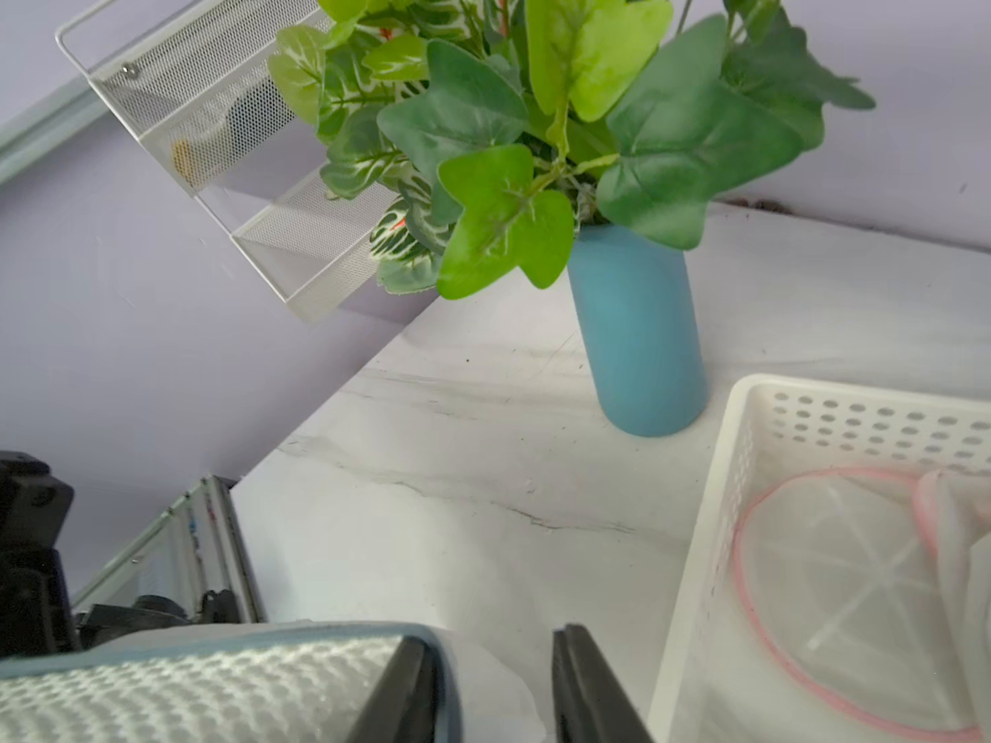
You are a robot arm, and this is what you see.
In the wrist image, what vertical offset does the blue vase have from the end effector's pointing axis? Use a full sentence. In the eye-in-hand camera, the up/down gap between the gripper's aim and the blue vase is 0.005 m up.
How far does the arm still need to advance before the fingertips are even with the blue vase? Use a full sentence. The forward offset of the blue vase from the gripper's fingertips along the approach axis is 0.247 m.
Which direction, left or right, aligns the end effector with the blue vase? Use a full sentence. The side of the gripper that the blue vase is on is the right.
